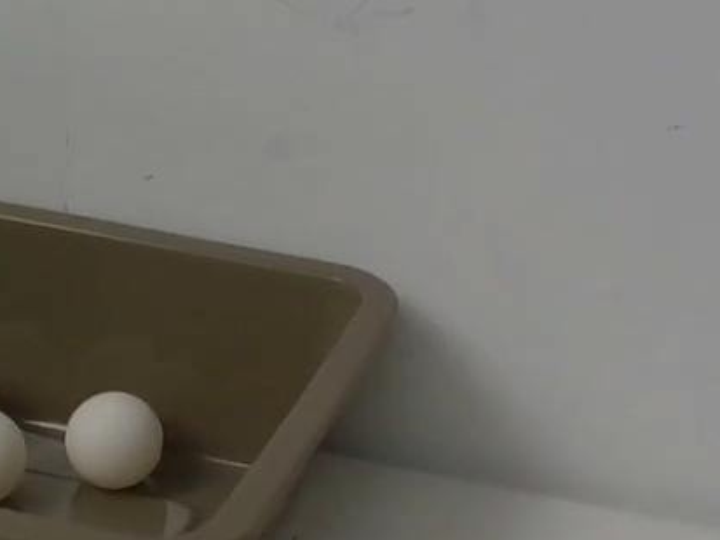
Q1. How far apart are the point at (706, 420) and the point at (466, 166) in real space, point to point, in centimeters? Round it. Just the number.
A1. 15

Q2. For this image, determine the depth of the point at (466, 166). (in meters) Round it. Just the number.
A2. 0.64

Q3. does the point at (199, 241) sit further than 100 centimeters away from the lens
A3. No.

